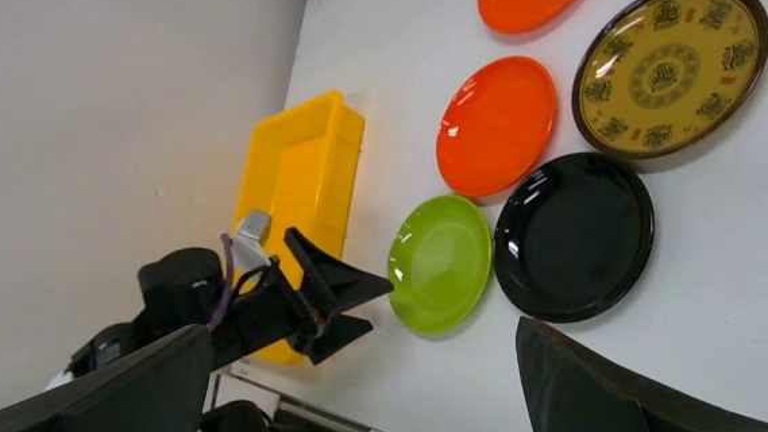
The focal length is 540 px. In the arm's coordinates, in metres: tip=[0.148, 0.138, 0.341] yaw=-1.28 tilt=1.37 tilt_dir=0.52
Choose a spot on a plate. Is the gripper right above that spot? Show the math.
Plate: at (575, 227)
Spot straight below the gripper: (743, 416)
Error right in the image ≈ -0.087 m
Error up in the image ≈ 0.167 m
Image right, in the arm's axes = (cos(yaw), sin(yaw)) = (cos(-1.28), sin(-1.28)) = (0.287, -0.958)
Image up, in the arm's axes = (-sin(yaw), cos(yaw)) = (0.958, 0.287)
Move = error right * image right + error up * image up = -0.087 * (0.287, -0.958) + 0.167 * (0.958, 0.287) = (0.135, 0.131) m
New position = tip + move = (0.148, 0.138) + (0.135, 0.131) = (0.283, 0.269) m
Distance to move = sqrt(0.135^2 + 0.131^2) = 0.188 m
Lined up (within 0.02 m)? 0.188 >= 0.02, so no
